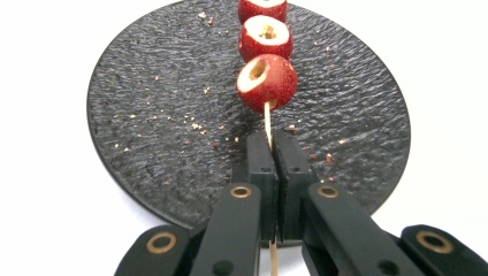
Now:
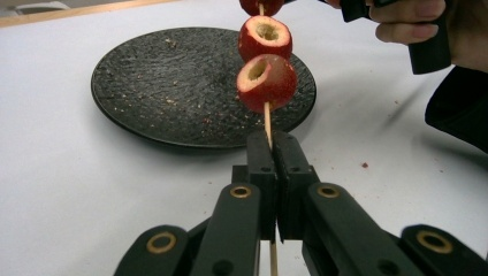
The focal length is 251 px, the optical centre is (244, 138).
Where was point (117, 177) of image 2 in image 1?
[114, 254]
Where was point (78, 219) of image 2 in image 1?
out of view
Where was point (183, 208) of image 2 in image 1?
out of view
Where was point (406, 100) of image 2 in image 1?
out of view
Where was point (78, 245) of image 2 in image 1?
out of view
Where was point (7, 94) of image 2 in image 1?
out of view
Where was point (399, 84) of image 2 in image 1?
out of view
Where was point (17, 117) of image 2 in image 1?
out of view
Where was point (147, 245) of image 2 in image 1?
on the gripper
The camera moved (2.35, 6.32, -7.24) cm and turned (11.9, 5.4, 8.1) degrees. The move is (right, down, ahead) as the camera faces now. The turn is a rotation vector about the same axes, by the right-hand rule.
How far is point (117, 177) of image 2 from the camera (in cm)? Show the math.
Match in image 1: (114, 254)
Lens distortion: small
Corrected for the turn = (114, 254) rotated by (-11.9, -5.4, -8.1) degrees = (86, 359)
Parallax in y = 359 − 177 = 182 px
Pixels from centre = 359 − 138 = 221 px
Depth = (focal length × move down − pixels from centre × move ahead) ÷ parallax = (251 × 6.32 − 221 × (-7.24)) ÷ 182 = (1586.32 − (-1600.04)) ÷ 182 = 3186.36 ÷ 182 = 17.5 cm
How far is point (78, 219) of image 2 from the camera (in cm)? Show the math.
Match in image 1: out of view, so can't triangulate
Depth by eye ≈ 15.1 cm
